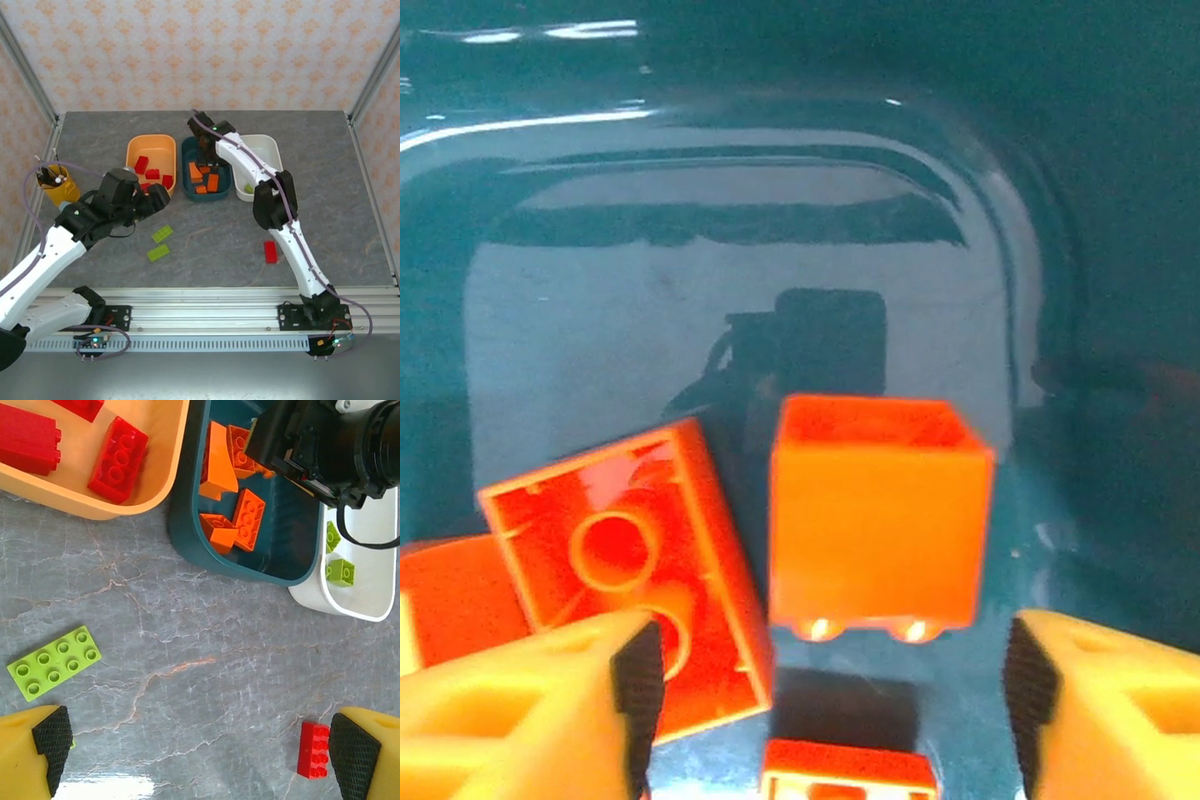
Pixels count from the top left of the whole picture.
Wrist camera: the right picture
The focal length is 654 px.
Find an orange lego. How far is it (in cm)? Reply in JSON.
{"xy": [850, 770], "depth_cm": 12.0}
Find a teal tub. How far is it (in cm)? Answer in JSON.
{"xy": [1175, 334], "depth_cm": 9.0}
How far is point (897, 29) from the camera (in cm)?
9.4
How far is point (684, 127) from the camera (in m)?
0.117
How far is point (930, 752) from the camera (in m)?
0.130
